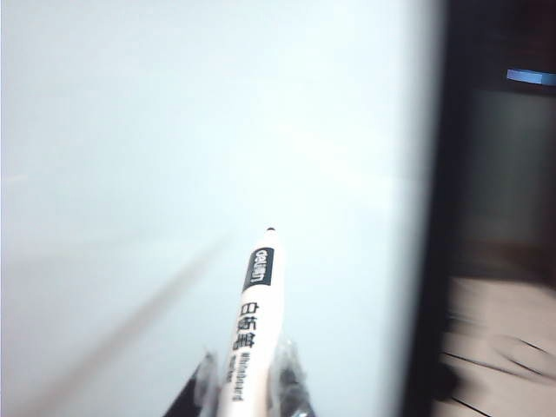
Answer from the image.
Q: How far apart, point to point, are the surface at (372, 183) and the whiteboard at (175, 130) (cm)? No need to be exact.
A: 12 cm
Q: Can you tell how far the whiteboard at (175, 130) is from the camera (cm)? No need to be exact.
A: 24 cm
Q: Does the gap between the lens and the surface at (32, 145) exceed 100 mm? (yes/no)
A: Yes
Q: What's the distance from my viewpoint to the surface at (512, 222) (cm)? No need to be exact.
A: 264 cm
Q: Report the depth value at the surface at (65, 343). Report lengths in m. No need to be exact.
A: 0.26 m
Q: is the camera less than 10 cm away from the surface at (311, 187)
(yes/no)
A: No
